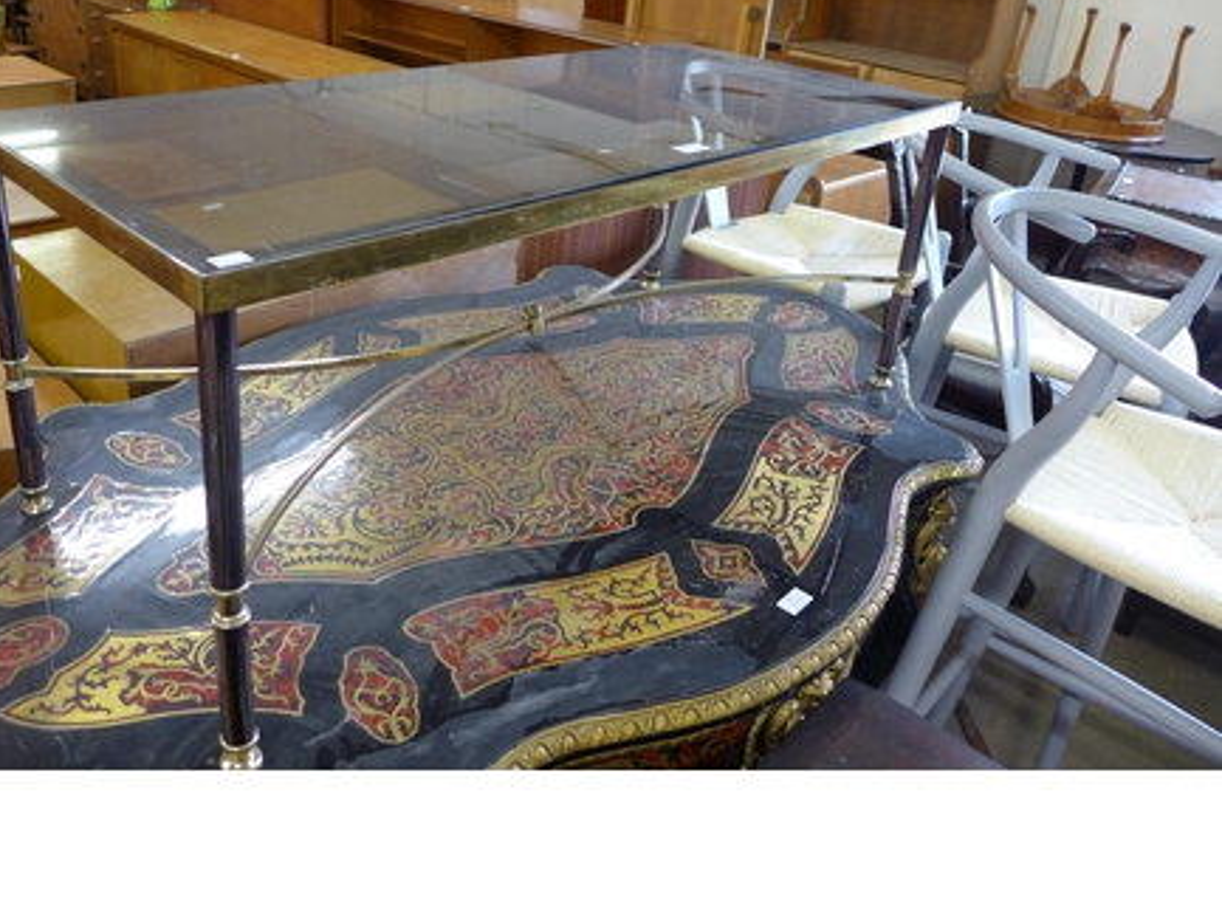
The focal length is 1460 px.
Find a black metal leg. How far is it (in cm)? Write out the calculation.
Pixel: (230, 534)
Edge pixels: (213, 314), (241, 766)
Apparent span = √((241 - 213)² + (766 - 314)²) = 453 px
Real span ≈ 37.0 cm
Distance from the camera = focal length · real span / apparent span = 1460 · 37.0 / 453 = 119.2 cm
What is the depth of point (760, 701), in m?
1.448
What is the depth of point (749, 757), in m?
1.486
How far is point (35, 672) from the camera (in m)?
1.373
